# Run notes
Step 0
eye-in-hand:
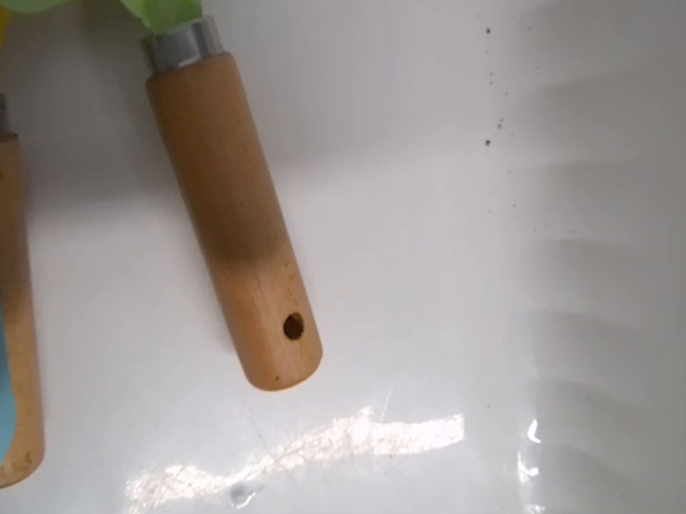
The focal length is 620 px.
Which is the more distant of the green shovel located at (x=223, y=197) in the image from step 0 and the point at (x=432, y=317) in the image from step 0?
point at (x=432, y=317) in the image from step 0

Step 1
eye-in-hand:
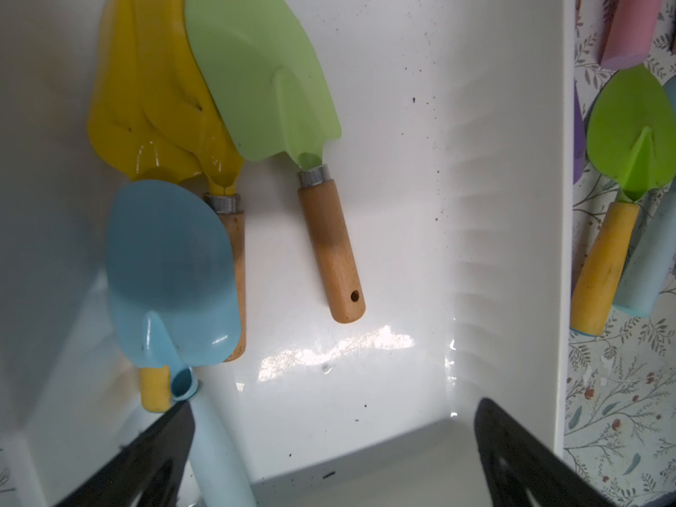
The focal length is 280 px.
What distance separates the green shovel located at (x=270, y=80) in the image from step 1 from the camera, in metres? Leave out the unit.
0.138

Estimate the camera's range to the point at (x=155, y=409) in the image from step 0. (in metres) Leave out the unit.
0.171

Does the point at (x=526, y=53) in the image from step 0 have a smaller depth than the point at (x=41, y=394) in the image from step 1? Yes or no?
No.

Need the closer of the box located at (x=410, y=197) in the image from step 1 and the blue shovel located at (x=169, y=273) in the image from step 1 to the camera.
blue shovel

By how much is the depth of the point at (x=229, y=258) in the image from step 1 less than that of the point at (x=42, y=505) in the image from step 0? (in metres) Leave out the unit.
0.028

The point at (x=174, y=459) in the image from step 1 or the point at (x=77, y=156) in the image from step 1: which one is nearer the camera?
point at (x=174, y=459) in the image from step 1

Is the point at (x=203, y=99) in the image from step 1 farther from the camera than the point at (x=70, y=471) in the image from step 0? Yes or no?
No.

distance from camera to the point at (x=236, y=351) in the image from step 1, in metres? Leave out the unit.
0.156

